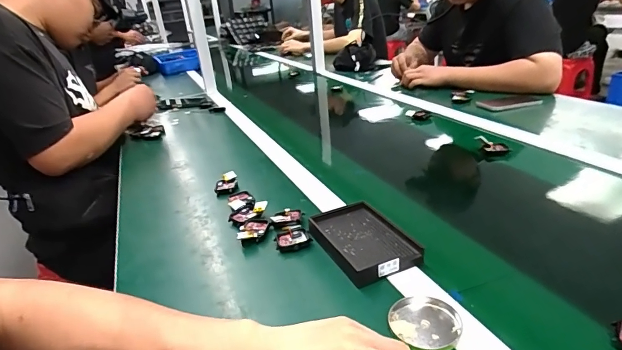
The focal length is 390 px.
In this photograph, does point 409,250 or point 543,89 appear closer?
point 409,250

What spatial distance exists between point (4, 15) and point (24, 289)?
0.682m

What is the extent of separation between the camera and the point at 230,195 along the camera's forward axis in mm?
662

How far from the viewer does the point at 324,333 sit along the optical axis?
0.290m

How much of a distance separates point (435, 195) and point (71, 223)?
1.275 m

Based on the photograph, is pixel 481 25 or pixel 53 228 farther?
pixel 481 25

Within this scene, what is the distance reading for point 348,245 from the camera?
0.483 metres

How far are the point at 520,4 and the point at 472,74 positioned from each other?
202mm

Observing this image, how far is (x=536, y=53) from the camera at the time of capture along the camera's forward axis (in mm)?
1043

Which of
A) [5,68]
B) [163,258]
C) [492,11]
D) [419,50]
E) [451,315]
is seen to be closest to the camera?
[451,315]

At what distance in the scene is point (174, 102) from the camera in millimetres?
1319

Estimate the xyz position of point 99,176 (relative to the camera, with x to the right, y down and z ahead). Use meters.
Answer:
(-0.487, 0.005, 0.896)

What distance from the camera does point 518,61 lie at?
1064mm

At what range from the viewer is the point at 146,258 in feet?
1.759

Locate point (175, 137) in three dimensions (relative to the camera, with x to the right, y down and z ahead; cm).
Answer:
(-38.2, -10.3, 110.0)

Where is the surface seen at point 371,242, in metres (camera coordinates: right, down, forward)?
(0.074, 0.085, 0.490)

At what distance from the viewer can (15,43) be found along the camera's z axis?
2.405 feet

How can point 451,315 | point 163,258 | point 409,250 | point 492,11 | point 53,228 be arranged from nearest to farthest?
point 451,315 → point 409,250 → point 163,258 → point 53,228 → point 492,11

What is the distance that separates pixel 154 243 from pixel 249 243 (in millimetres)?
149

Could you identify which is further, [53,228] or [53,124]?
[53,228]

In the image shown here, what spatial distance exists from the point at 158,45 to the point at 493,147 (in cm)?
193.1

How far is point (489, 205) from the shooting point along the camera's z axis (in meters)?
1.394

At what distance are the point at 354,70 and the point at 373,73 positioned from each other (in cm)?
7.5
